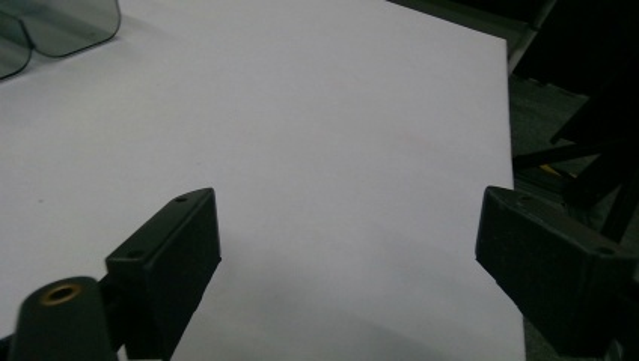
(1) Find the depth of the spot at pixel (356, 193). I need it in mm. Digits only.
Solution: 165
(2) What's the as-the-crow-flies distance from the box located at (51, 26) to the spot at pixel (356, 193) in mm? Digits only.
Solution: 195
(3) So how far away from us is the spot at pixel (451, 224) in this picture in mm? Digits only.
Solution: 161
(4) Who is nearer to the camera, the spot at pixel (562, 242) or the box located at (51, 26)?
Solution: spot at pixel (562, 242)
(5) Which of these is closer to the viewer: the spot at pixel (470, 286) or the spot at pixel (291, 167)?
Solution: spot at pixel (470, 286)
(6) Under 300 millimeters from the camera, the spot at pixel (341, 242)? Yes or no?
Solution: Yes
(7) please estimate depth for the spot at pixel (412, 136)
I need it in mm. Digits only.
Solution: 208
